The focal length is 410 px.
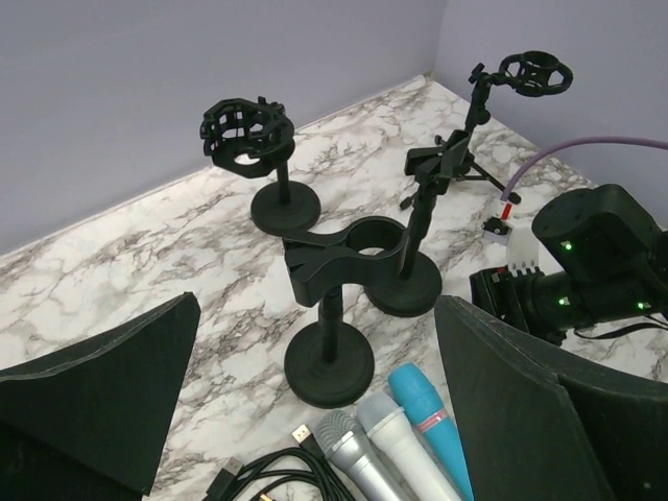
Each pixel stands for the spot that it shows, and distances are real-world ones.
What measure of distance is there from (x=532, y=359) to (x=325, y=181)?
633 millimetres

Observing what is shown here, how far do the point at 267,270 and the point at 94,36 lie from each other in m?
0.361

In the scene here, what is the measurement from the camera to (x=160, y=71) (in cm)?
56.6

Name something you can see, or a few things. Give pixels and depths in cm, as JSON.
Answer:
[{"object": "black clip stand", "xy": [332, 313], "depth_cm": 37.9}]

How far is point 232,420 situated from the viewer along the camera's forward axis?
0.461 metres

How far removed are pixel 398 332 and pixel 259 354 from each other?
179 mm

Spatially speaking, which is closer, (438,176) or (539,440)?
(539,440)

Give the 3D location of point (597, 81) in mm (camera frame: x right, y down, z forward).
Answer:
(434, -289, 673)

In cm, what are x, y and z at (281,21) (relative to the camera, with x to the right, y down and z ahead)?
(-8.6, -36.2, 62.7)

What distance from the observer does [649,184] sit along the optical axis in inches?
26.55

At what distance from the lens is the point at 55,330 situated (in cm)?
52.0

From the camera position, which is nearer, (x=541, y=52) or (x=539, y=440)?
(x=539, y=440)

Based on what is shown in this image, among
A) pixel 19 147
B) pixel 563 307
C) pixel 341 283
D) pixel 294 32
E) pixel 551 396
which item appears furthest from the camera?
pixel 294 32

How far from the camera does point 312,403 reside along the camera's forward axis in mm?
467

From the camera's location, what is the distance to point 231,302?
0.552 metres

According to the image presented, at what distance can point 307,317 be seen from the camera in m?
0.541

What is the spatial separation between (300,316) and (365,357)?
104mm

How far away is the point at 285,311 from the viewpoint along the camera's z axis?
0.545 metres
